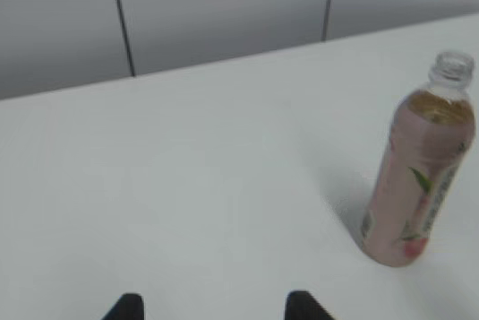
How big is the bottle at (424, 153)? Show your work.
True size ≈ 19.8 cm
Edge pixels: (388, 264), (458, 52)
Size in the image = √((458 − 388)² + (264 − 52)²) = 223 px
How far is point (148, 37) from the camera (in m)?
0.73
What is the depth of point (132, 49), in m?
0.73
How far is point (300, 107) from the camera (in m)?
0.63
